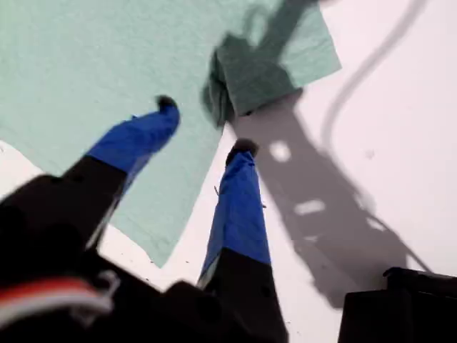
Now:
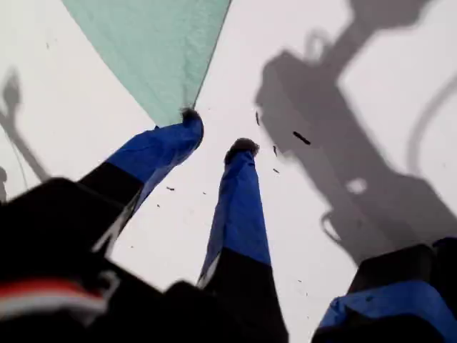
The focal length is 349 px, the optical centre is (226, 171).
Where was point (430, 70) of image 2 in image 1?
[311, 138]
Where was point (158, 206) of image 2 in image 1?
hidden
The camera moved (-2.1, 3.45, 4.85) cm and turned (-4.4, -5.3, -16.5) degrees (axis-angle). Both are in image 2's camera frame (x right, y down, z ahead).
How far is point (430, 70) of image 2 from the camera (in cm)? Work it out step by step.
In image 1: (311, 138)
Lens distortion: small
Without the rotation = (311, 138) rotated by (4.4, 5.3, 16.5) degrees = (357, 141)
Shift in x = 357 - 430 = -73 px
Pixels from centre = 357 - 226 = 131 px
Depth = (focal length × move right - pixels from centre × move ahead) / shift = (349 × (-2.1) - 131 × 4.85) / (-73) = (-732.9 - 635.35) / (-73) = -1368.25 / (-73) = 18.7 cm
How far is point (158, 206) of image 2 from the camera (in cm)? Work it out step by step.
In image 1: hidden, so can't triangulate
Depth ≈ 36.1 cm
